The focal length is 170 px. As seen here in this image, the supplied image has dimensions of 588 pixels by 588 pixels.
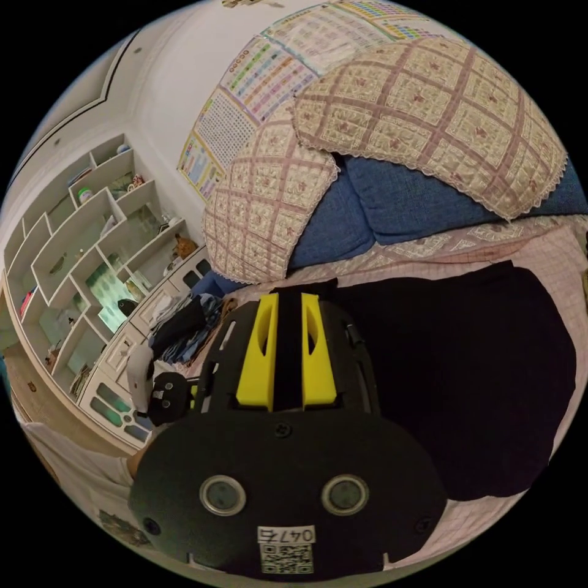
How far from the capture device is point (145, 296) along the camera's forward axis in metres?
1.252

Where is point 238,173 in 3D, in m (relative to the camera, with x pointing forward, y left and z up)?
(0.665, 0.264, 0.582)

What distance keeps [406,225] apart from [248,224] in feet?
2.094

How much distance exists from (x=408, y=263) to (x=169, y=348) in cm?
105.1

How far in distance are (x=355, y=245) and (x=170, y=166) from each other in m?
2.090

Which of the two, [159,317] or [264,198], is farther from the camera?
[159,317]

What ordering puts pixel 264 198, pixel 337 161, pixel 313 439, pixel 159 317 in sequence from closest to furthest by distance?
pixel 313 439 → pixel 337 161 → pixel 264 198 → pixel 159 317

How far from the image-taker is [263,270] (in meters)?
0.805

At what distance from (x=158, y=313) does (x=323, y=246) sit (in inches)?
47.52

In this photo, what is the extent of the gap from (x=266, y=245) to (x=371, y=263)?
1.417ft

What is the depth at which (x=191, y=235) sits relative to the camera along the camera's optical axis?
167.5 centimetres

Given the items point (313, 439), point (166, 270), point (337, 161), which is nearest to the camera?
point (313, 439)

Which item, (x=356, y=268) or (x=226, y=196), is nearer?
(x=356, y=268)

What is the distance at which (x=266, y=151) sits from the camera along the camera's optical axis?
0.534m

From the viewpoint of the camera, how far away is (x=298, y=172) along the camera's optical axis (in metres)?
0.514

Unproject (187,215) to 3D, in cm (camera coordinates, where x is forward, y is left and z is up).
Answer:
(150.3, 114.3, 87.2)

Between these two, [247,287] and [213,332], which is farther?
[247,287]

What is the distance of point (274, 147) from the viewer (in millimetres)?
512

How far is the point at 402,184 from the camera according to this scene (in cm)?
33.2

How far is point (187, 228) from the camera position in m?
1.610

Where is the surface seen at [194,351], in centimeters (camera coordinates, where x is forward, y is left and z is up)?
(77.5, 51.5, -27.7)

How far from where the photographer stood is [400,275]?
1.218 ft

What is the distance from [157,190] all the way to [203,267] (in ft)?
3.704
